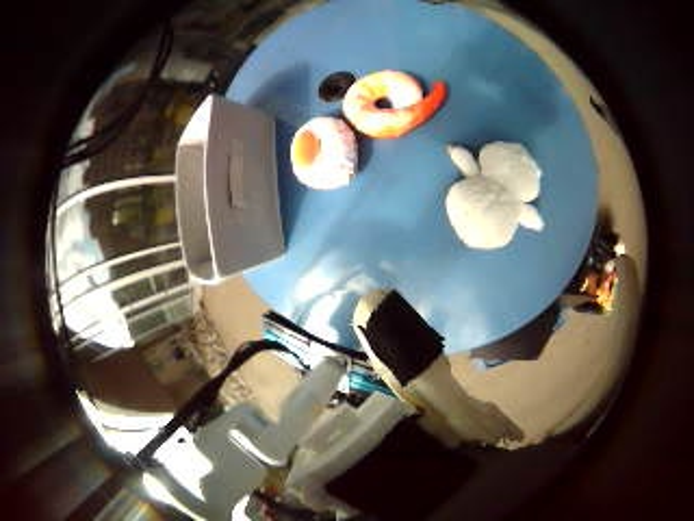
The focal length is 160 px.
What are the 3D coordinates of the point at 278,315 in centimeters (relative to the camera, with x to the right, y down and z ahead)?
(-24.7, 21.7, 55.9)

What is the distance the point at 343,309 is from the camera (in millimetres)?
326

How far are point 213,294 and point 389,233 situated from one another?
357.2 cm

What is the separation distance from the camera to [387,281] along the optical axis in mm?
272

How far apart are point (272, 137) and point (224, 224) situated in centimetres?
21.6

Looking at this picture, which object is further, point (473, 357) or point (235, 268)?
point (473, 357)

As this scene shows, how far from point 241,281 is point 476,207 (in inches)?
91.18

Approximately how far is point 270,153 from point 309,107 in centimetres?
12.2

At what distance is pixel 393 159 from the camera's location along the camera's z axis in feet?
0.714

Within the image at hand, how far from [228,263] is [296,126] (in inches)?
11.35

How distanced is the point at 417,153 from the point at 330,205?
16.3cm

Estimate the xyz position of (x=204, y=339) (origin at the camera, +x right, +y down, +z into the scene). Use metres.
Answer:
(-4.009, 2.362, 3.408)

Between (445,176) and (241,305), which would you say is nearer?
(445,176)

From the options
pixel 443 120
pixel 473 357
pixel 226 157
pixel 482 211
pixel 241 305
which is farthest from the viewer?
pixel 241 305

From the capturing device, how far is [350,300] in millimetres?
314

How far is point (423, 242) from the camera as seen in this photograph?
231 millimetres

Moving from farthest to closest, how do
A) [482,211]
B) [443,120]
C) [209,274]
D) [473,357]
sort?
[473,357] → [209,274] → [443,120] → [482,211]

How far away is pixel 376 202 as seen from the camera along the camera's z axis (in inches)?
9.72

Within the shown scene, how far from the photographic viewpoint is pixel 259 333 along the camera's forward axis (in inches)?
80.91

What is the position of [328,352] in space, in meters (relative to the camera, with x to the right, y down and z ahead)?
(-0.051, 0.277, 0.434)

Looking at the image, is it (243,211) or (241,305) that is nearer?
(243,211)

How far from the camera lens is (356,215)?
0.266 meters

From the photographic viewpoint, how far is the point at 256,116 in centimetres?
23.8
